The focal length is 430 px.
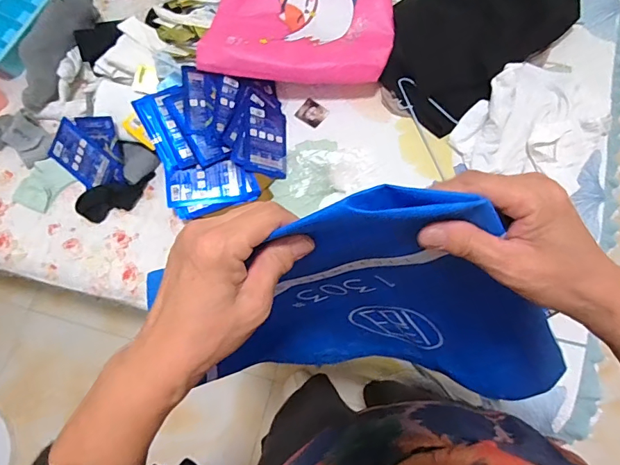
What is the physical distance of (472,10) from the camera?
102.8 cm

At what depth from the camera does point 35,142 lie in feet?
3.239

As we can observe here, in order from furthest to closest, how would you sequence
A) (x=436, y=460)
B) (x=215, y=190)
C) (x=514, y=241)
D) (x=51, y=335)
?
(x=51, y=335) → (x=215, y=190) → (x=436, y=460) → (x=514, y=241)

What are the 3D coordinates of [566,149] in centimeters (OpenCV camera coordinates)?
(57.1, -18.5, 95.0)

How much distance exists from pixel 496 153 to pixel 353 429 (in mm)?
748

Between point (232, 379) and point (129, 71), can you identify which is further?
point (232, 379)

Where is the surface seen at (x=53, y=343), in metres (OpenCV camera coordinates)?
(-0.789, 0.341, 1.360)

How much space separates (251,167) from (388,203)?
0.728 meters

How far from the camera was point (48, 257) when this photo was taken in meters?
0.947

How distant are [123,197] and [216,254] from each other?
805mm

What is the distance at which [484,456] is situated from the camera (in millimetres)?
323

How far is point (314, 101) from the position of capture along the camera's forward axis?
104.2 centimetres

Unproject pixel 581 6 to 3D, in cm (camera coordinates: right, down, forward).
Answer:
(66.9, -55.8, 104.1)

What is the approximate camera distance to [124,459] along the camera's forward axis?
0.250 meters

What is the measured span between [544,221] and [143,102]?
84.7 centimetres

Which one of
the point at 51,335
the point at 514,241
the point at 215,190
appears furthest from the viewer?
the point at 51,335

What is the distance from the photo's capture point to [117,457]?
0.248 m

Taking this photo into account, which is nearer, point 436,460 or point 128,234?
point 436,460

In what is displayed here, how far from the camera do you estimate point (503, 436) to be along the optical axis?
40.1 centimetres

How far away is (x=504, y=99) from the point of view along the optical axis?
3.075ft

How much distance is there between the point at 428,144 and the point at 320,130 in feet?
0.828

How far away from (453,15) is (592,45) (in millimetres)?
351

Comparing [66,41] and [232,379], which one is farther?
[232,379]
